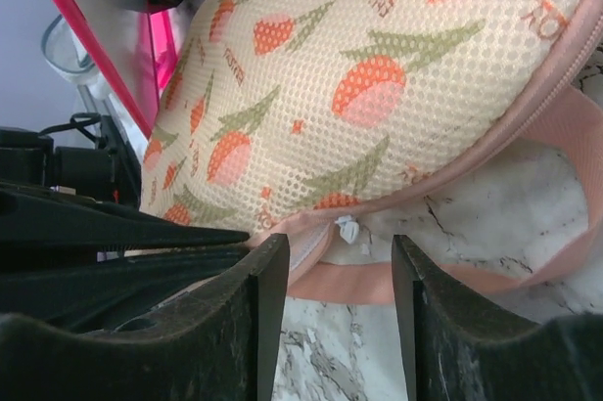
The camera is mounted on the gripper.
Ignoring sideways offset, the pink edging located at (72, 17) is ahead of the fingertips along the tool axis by 0.073 m.
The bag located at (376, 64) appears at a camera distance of 0.133 m.
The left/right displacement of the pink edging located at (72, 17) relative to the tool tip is 0.101 m left.
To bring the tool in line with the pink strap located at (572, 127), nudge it right.
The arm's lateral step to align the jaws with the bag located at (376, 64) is 0.013 m right.
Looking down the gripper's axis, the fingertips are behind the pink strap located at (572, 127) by 0.019 m.
